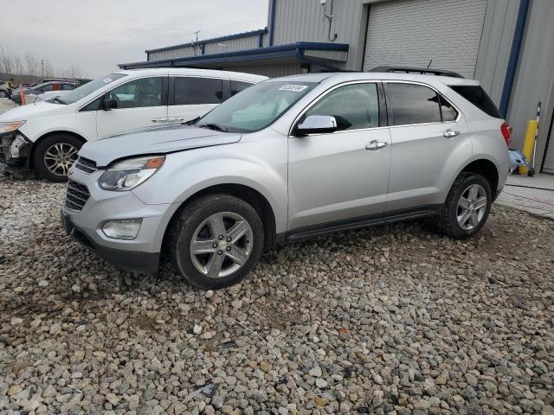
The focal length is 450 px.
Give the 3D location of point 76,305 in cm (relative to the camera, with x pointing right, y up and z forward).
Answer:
(-149, -73, 332)

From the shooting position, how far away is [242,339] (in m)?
3.02

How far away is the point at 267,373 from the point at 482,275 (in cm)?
251

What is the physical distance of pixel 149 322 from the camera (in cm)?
318

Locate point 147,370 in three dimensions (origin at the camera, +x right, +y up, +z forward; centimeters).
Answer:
(-77, -97, 267)

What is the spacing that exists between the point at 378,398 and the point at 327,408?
1.02 ft

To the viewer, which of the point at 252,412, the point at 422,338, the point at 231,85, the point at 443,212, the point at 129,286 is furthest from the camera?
the point at 231,85

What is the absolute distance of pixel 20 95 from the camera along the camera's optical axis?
877 inches

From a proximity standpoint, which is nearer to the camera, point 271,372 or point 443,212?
point 271,372

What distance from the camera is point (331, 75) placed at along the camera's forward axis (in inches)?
164

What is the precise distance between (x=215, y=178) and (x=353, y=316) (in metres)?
1.47

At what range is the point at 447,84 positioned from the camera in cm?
480

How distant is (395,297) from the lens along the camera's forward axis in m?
3.68

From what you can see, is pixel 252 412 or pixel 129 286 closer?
pixel 252 412

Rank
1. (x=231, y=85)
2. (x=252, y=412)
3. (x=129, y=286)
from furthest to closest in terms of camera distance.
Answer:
(x=231, y=85) > (x=129, y=286) > (x=252, y=412)

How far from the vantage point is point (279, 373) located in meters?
2.70

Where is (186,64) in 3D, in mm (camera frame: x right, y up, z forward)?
(-4778, 7568, 23625)

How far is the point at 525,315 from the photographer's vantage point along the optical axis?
3502mm

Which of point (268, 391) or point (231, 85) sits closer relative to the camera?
point (268, 391)

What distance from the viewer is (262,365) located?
275 cm

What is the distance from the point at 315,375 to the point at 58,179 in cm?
585

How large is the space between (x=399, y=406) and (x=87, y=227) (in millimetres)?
2437

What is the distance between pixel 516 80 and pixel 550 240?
18.5 ft
